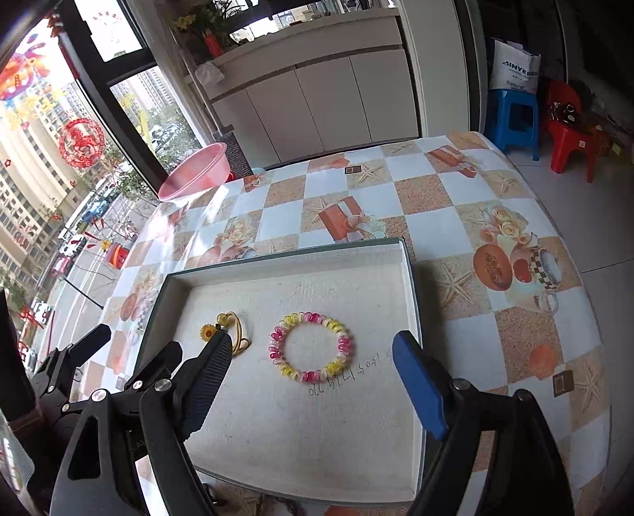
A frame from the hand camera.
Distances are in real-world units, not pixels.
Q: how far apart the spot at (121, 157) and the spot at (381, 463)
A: Around 140.5cm.
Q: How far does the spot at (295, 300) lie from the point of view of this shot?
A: Around 24.1cm.
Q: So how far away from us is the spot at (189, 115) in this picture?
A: Around 114.4cm.
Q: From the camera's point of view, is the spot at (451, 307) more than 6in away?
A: Yes.
